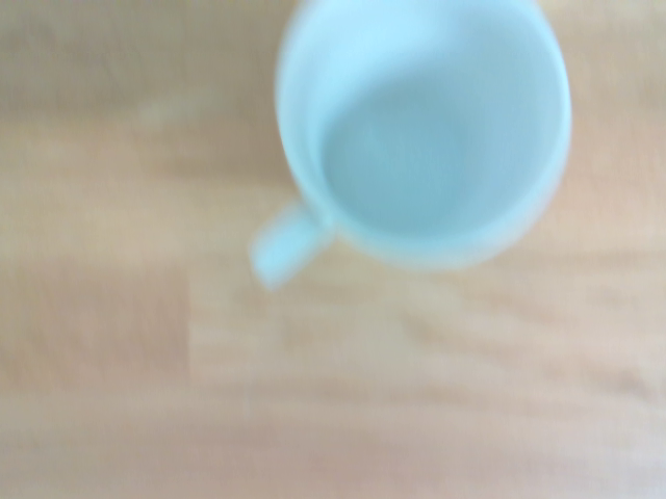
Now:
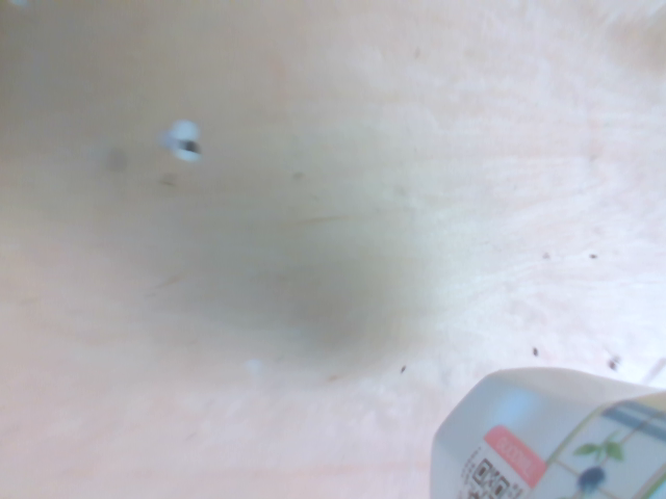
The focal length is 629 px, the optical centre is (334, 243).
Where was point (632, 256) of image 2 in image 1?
out of view
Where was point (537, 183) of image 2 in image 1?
out of view
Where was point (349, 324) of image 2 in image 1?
out of view
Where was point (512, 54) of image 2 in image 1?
out of view
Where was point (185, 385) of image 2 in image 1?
out of view
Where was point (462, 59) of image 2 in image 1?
out of view
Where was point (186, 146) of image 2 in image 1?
out of view
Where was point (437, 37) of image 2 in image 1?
out of view
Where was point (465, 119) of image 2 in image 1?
out of view
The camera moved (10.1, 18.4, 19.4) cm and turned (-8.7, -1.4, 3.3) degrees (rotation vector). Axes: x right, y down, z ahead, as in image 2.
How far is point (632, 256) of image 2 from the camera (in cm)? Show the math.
In image 1: out of view, so can't triangulate
Depth ≈ 24.7 cm
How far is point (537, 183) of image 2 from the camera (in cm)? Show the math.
In image 1: out of view, so can't triangulate
Depth ≈ 23.9 cm
